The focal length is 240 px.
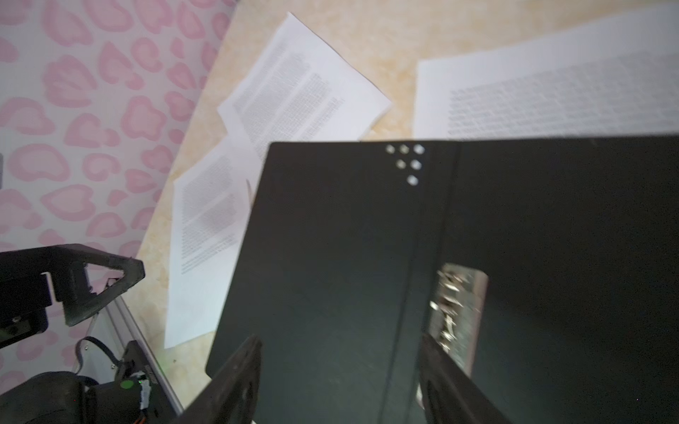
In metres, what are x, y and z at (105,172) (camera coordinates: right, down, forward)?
(-0.493, -0.079, 0.505)

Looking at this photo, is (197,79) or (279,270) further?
(197,79)

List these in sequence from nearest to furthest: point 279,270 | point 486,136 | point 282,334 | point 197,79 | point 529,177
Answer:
1. point 529,177
2. point 486,136
3. point 282,334
4. point 279,270
5. point 197,79

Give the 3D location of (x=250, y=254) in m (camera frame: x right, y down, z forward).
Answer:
(-0.116, 0.052, 0.319)

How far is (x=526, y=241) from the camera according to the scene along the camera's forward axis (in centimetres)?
17.1

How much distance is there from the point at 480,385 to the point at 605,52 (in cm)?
24.4

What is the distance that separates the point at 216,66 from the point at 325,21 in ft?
0.981

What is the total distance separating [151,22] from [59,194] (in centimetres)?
37.6

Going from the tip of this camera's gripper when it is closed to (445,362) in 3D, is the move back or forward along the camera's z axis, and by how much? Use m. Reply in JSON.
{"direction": "back", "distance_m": 0.018}

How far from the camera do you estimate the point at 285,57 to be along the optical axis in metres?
0.390

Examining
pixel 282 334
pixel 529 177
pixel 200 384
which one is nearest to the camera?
pixel 529 177

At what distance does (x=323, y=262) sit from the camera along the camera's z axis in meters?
0.257

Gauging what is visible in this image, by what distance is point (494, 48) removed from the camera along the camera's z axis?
216 mm

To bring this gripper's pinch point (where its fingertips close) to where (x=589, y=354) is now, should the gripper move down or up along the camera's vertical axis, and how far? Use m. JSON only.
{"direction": "down", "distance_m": 0.030}

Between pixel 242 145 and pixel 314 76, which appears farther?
pixel 242 145

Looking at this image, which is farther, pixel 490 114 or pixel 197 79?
pixel 197 79

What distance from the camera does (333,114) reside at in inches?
11.90

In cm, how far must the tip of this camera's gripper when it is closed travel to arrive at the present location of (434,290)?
12.9

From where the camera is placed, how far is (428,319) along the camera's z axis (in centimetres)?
19.2

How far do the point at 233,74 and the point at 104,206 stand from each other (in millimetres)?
389

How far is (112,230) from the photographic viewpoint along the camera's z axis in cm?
53.6

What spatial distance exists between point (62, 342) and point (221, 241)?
0.503 m

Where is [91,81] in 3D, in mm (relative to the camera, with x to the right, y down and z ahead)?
(-476, -237, 459)

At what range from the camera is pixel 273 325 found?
0.892ft

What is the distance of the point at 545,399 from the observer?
0.148 m

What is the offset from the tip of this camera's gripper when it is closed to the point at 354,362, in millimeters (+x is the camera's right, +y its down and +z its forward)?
(16, 76, 120)

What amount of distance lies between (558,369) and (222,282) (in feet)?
1.165
